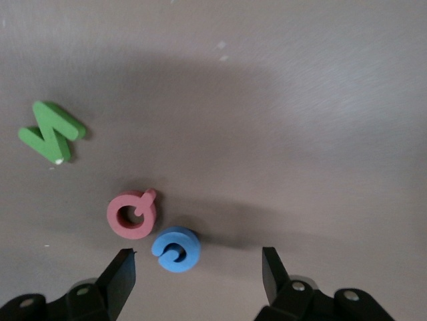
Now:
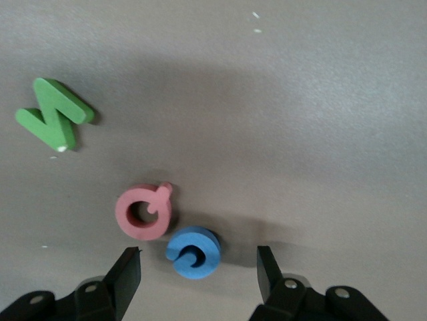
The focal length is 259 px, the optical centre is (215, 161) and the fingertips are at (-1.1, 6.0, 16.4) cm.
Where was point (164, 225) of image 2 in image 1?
[149, 225]
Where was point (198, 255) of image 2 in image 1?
[180, 251]
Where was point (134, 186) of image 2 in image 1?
[122, 193]
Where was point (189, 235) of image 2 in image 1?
[171, 234]
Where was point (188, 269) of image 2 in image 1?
[171, 263]
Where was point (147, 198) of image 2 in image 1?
[134, 203]
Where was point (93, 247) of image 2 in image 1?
[88, 244]
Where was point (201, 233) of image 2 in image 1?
[182, 232]
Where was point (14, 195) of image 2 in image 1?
[19, 201]
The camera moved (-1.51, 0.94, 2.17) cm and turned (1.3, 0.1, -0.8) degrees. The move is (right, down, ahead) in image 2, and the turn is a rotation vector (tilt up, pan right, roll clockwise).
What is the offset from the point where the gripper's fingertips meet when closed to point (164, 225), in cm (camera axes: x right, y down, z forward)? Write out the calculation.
Match in image 1: (149, 225)
Lens distortion: small
Corrected for the turn = (149, 225) rotated by (-1.3, -0.1, 0.8) degrees = (147, 230)
Disparity in x = 147 - 164 = -17 px
Pixels from centre = 147 - 215 = -68 px
Depth = (focal length × move right - pixels from centre × move ahead) / disparity = (259 × (-1.51) - (-68) × 2.17) / (-17) = (-391.09 - (-147.56)) / (-17) = -243.53 / (-17) = 14.3 cm
Right of the camera = (x - centre x) × depth / focal length = (164 - 215) × 14.3 / 259 = -2.8 cm
Down from the camera = (y - centre y) × depth / focal length = (225 - 161) × 14.3 / 259 = 3.5 cm
Offset = (right, down, depth) - fingertips = (-2.8, 3.5, 14.3) - (-1.1, 6.0, 16.4) = (-1.7, -2.5, -2.1) cm
If I closed now, would that point be between the fingertips? no
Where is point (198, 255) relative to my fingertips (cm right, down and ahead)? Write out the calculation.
Match in image 1: (180, 251)
Lens distortion: small
Corrected for the turn = (180, 251) rotated by (-1.3, -0.1, 0.8) degrees = (178, 257)
Disparity in x = 178 - 198 = -20 px
Pixels from centre = 178 - 215 = -37 px
Depth = (focal length × move right - pixels from centre × move ahead) / disparity = (259 × (-1.51) - (-37) × 2.17) / (-20) = (-391.09 - (-80.29)) / (-20) = -310.8 / (-20) = 15.5 cm
Right of the camera = (x - centre x) × depth / focal length = (198 - 215) × 15.5 / 259 = -1.0 cm
Down from the camera = (y - centre y) × depth / focal length = (255 - 161) × 15.5 / 259 = 5.6 cm
Offset = (right, down, depth) - fingertips = (-1.0, 5.6, 15.5) - (-1.1, 6.0, 16.4) = (0.1, -0.4, -0.9) cm
If I closed now, would that point be between the fingertips? yes
